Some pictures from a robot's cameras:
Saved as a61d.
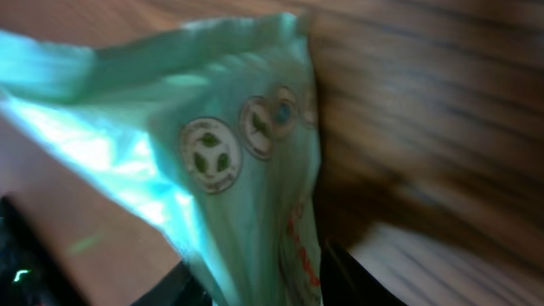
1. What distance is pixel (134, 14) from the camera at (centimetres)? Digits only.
15.0
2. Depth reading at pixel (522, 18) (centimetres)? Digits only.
6.9
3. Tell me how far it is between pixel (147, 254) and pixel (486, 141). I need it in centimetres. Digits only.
22.7
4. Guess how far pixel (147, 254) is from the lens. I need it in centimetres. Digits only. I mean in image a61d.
21.9
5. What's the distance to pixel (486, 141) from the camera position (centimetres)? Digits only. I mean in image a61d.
7.9
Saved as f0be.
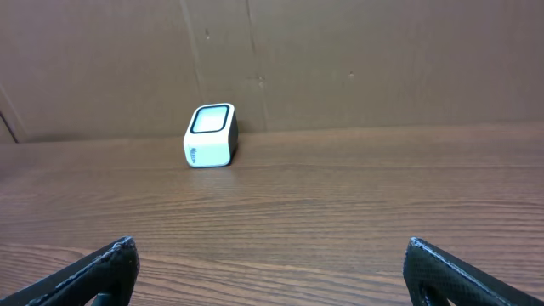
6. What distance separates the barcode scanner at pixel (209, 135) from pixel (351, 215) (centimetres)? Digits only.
29.6
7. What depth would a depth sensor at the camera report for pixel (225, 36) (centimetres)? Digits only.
59.0
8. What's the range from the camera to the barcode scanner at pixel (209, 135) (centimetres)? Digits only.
52.2
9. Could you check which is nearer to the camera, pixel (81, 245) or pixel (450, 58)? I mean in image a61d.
pixel (450, 58)
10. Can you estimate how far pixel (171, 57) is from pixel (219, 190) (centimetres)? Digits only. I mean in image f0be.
36.4
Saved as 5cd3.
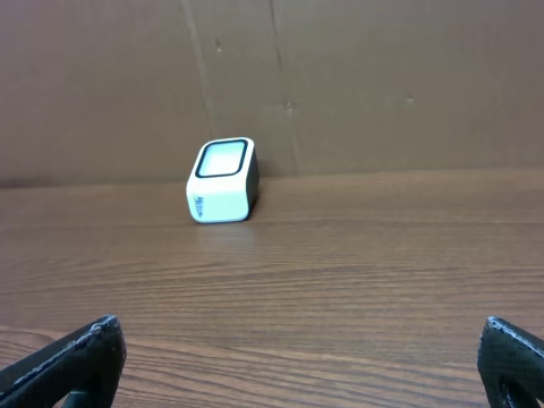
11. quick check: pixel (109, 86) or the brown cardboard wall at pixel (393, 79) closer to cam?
brown cardboard wall at pixel (393, 79)
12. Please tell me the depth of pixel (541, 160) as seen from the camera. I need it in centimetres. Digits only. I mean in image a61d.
7.4
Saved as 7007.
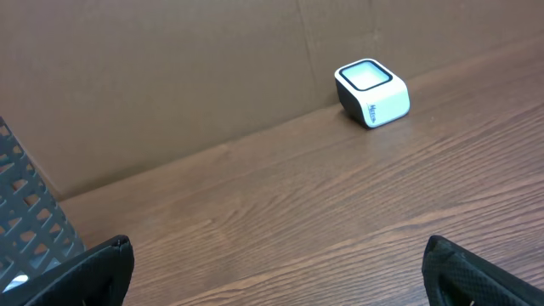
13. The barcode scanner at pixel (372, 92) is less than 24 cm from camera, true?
no
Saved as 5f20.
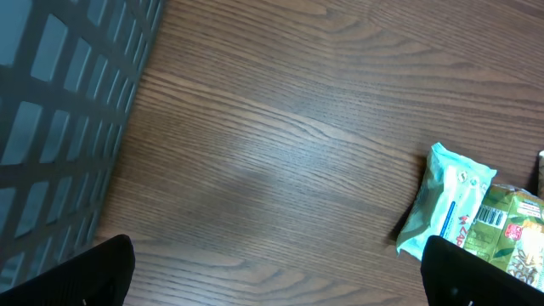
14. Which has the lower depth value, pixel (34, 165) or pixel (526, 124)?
pixel (34, 165)
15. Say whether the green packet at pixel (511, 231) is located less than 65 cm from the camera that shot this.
yes
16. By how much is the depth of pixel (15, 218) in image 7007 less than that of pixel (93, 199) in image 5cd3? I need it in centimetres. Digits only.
46.6
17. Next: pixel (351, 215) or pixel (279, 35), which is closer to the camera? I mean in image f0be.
pixel (351, 215)
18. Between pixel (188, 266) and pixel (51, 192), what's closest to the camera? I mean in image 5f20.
pixel (51, 192)
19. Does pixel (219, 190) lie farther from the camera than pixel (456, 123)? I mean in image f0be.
no
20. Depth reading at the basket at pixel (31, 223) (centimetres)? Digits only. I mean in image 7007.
27.8
